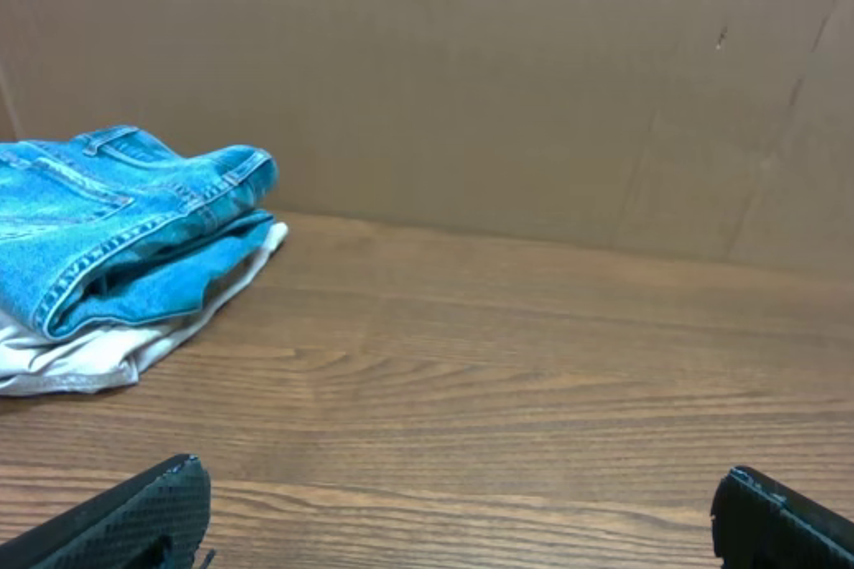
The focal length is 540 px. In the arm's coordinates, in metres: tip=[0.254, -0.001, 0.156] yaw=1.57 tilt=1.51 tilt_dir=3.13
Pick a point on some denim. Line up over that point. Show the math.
Denim: pixel (96, 227)
Going straight down, the gripper lands: below the image
Error right in the image ~ -0.230 m
Error up in the image ~ 0.257 m
Image right, in the arm's axes = (cos(yaw), sin(yaw)) = (cos(1.57), sin(1.57)) = (0.001, 1.000)
Image up, in the arm's axes = (-sin(yaw), cos(yaw)) = (-1.000, 0.001)
Move = error right * image right + error up * image up = -0.230 * (0.001, 1.000) + 0.257 * (-1.000, 0.001) = (-0.257, -0.230) m
Target = tip + move = (0.254, -0.001) + (-0.257, -0.230) = (-0.003, -0.231) m
Length of the move = sqrt((-0.257)**2 + (-0.230)**2) = 0.345 m
Already lined up (within 0.02 m)? 0.345 >= 0.02, so no
